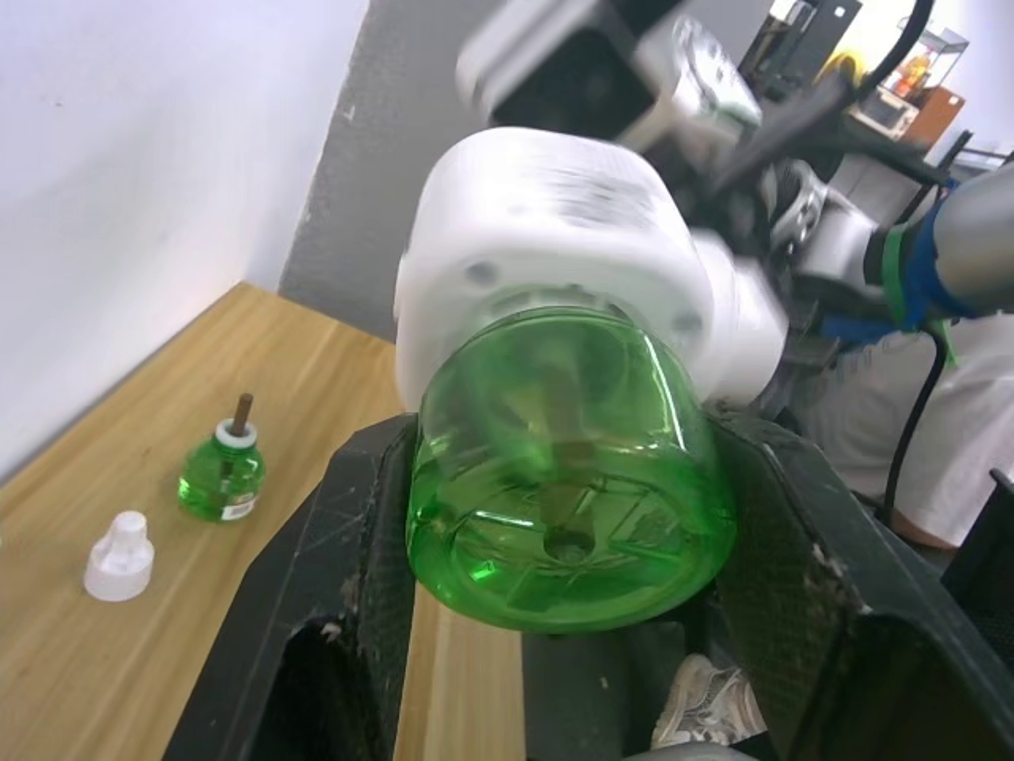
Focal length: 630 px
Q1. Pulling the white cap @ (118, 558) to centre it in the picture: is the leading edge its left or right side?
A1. right

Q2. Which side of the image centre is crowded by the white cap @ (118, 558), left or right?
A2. left

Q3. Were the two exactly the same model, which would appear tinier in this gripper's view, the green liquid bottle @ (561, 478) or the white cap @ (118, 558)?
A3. the white cap

